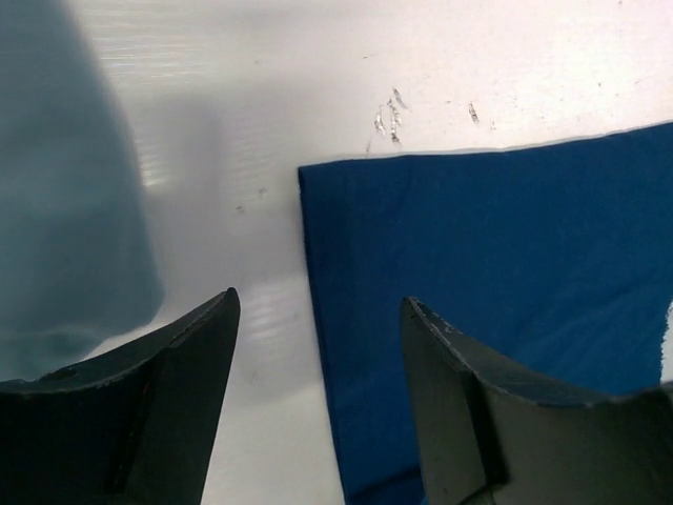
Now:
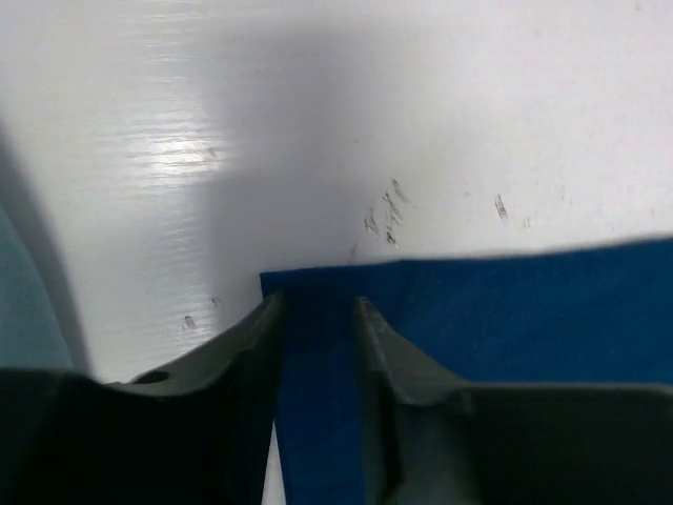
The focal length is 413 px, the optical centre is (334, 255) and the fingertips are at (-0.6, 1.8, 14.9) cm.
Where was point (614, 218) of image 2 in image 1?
[553, 123]
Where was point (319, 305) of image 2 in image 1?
[345, 194]
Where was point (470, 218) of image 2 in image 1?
[451, 121]
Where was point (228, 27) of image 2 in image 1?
out of view
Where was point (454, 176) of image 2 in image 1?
[438, 87]
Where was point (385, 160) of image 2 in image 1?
[387, 73]
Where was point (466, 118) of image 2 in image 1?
[443, 41]
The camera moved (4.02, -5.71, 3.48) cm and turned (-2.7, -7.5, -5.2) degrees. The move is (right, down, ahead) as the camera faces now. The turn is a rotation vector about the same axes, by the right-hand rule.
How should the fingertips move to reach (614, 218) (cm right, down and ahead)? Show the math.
Match in image 1: (553, 123)
Lens distortion: small
Corrected for the turn = (553, 123) rotated by (2.7, 7.5, 5.2) degrees = (646, 114)
Disparity in y = 114 - 218 = -104 px
Pixels from centre = 114 - 255 = -141 px
Depth = (focal length × move down - pixels from centre × move ahead) / disparity = (413 × (-5.71) - (-141) × 3.48) / (-104) = (-2358.23 - (-490.68)) / (-104) = -1867.55 / (-104) = 18.0 cm
Right of the camera ≈ 12.4 cm
Down from the camera ≈ -1.6 cm
Offset = (right, down, depth) - fingertips = (12.4, -1.6, 18.0) - (-0.6, 1.8, 14.9) = (13.0, -3.4, 3.1) cm
If I closed now, would that point be between the fingertips? no
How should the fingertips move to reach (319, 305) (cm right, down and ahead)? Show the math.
Match in image 1: (345, 194)
Lens distortion: small
Corrected for the turn = (345, 194) rotated by (2.7, 7.5, 5.2) degrees = (406, 177)
Disparity in y = 177 - 305 = -128 px
Pixels from centre = 177 - 255 = -78 px
Depth = (focal length × move down - pixels from centre × move ahead) / disparity = (413 × (-5.71) - (-78) × 3.48) / (-128) = (-2358.23 - (-271.44)) / (-128) = -2086.79 / (-128) = 16.3 cm
Right of the camera = (x - centre x) × depth / focal length = (319 - 334) × 16.3 / 413 = -0.6 cm
Down from the camera = (y - centre y) × depth / focal length = (305 - 255) × 16.3 / 413 = 2.0 cm
Offset = (right, down, depth) - fingertips = (-0.6, 2.0, 16.3) - (-0.6, 1.8, 14.9) = (0.0, 0.2, 1.4) cm
If I closed now, would that point be between the fingertips? maybe
